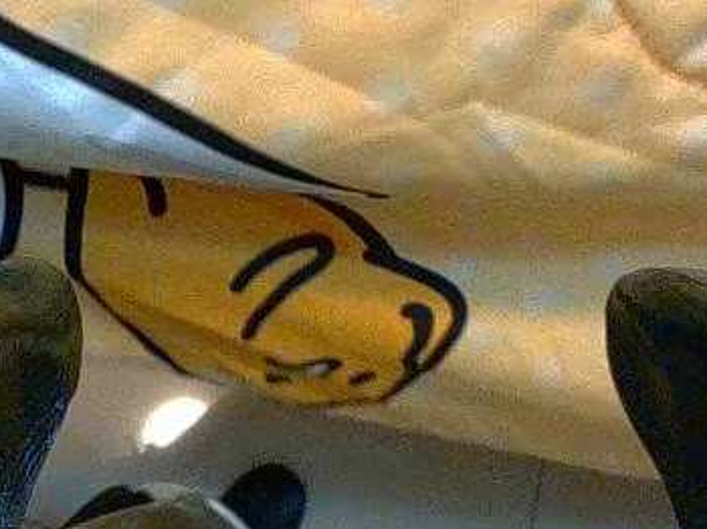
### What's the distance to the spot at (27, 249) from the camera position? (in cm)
Roughly 28 centimeters from the viewpoint.

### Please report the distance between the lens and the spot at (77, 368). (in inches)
The depth is 4 inches.

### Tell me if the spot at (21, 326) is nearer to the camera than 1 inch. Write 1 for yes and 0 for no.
0

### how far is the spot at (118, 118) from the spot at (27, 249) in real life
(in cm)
The distance is about 11 centimeters.

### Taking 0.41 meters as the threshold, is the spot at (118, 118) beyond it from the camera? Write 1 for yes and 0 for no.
0

